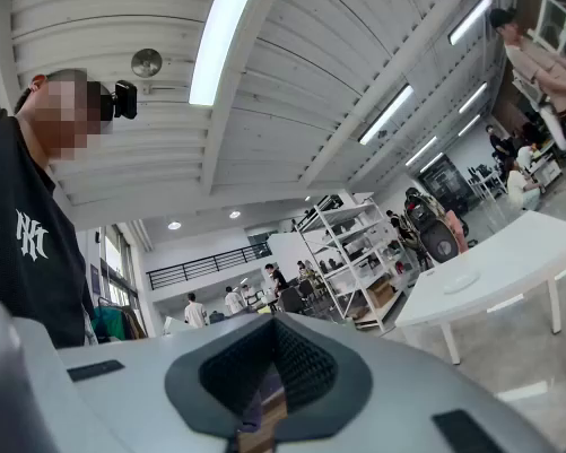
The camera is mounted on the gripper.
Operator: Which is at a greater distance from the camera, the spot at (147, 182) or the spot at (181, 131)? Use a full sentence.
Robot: Of the two, the spot at (147, 182) and the spot at (181, 131), the farther is the spot at (147, 182).
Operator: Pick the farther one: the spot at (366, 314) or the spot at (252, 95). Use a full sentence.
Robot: Checking the spot at (366, 314) against the spot at (252, 95), the farther from the camera turns out to be the spot at (366, 314).
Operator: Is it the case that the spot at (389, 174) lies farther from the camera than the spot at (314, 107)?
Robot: yes
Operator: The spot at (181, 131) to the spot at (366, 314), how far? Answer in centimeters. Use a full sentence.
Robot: The direct distance between the spot at (181, 131) and the spot at (366, 314) works out to 346 centimeters.
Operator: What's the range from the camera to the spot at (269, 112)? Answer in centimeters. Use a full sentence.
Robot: The spot at (269, 112) is at a depth of 184 centimeters.
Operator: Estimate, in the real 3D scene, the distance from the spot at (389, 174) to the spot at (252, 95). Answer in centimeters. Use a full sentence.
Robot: The Euclidean distance from the spot at (389, 174) to the spot at (252, 95) measures 560 centimeters.
